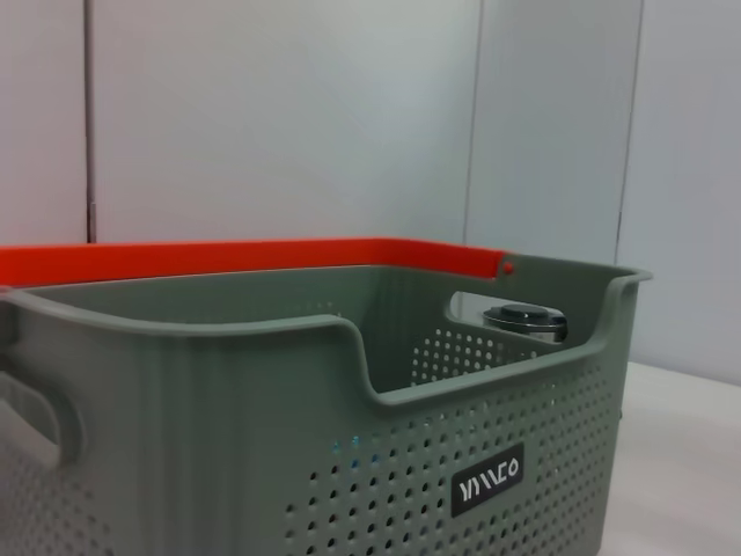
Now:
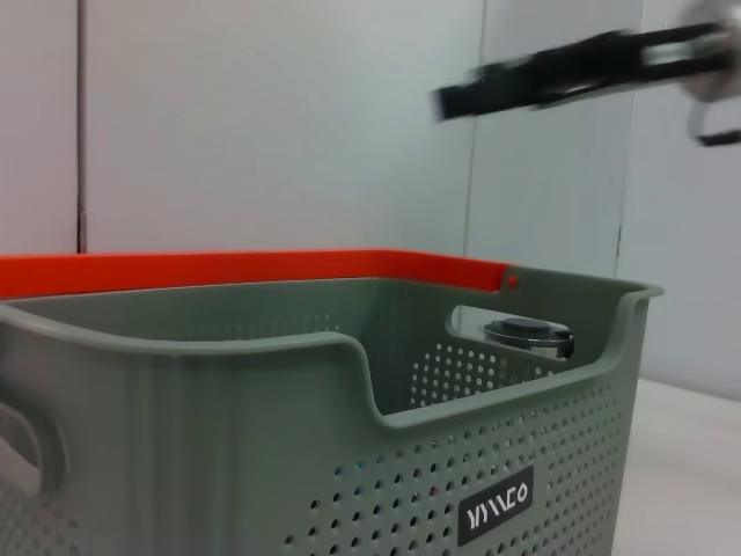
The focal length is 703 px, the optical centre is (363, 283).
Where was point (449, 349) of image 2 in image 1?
[448, 334]
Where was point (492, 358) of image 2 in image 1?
[489, 342]
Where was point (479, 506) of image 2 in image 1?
[471, 480]
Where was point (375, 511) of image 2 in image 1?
[372, 483]
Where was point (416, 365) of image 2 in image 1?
[416, 350]
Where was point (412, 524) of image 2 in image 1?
[407, 495]
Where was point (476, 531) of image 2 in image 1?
[469, 503]
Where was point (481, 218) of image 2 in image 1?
[480, 206]
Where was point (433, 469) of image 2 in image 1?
[426, 445]
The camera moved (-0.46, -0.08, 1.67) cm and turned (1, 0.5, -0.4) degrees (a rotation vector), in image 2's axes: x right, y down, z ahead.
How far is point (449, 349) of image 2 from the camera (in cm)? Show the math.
Same point in image 1: (448, 334)
Lens distortion: small
Corrected for the turn = (448, 334) rotated by (-1, -0.5, 0.4) degrees = (441, 347)
Shift in x = 441 - 449 = -8 px, too small to triangulate
Estimated depth ~ 57.3 cm
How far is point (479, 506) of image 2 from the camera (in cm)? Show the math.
Same point in image 1: (471, 480)
Lens distortion: small
Corrected for the turn = (471, 480) rotated by (-1, -0.5, 0.4) degrees = (464, 494)
Shift in x = 464 - 479 = -15 px
Pixels from centre = 464 - 363 = 101 px
Depth = (focal length * move right - pixels from centre * move ahead) / shift = (703 * (-0.46) - 101 * 1.67) / (-15) = (-323.38 - 168.67) / (-15) = -492.05 / (-15) = 32.8 cm
